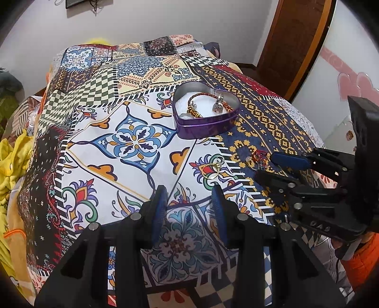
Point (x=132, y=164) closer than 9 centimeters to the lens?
nope
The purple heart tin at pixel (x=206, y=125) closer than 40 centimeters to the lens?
yep
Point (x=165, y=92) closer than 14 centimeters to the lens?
nope
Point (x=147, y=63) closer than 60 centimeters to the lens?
yep
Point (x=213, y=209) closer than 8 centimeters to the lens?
nope
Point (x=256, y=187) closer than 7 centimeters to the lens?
nope
